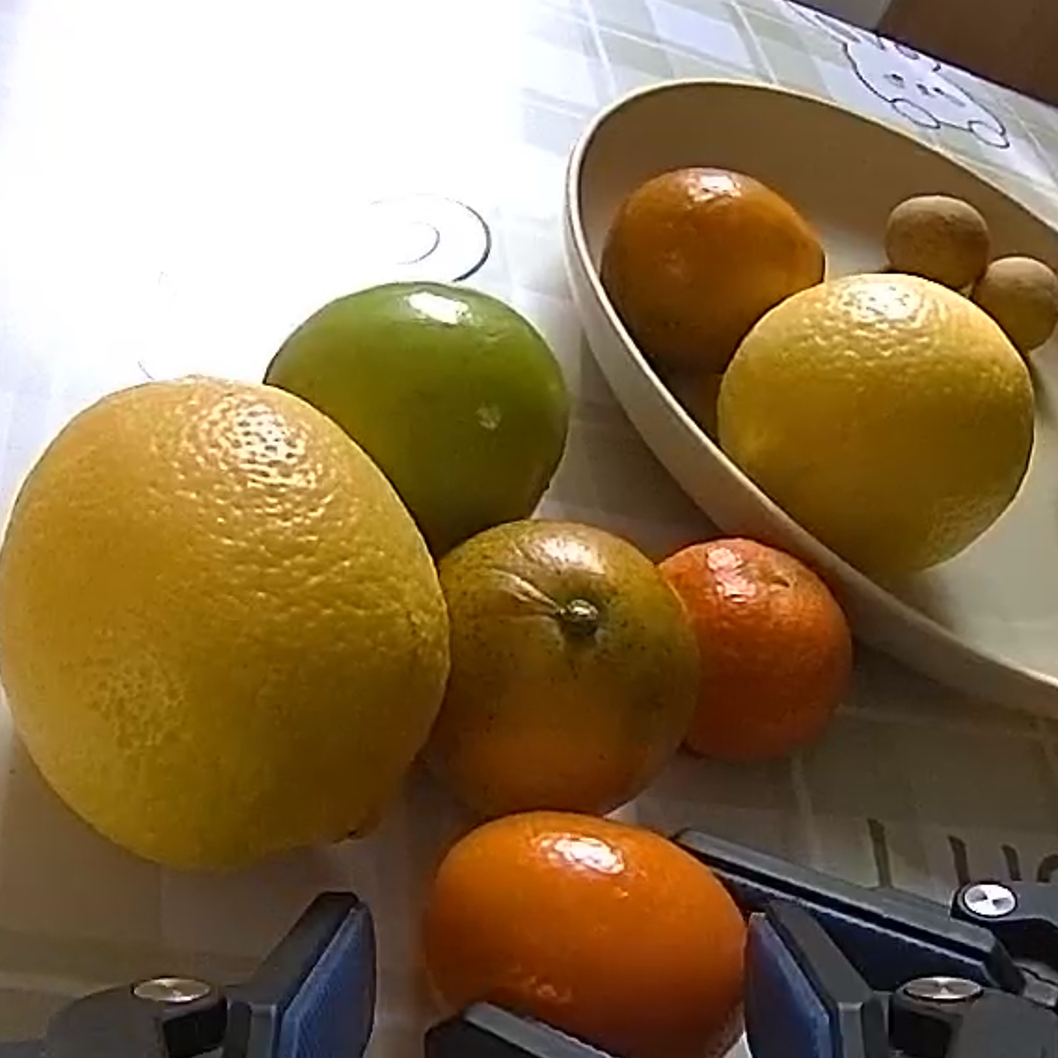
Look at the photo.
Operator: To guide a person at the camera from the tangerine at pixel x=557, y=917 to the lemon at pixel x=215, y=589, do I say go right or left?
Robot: left
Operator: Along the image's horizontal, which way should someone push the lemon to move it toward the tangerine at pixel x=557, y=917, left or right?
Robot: right
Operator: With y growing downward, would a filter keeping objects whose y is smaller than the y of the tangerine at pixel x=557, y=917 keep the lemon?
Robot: yes
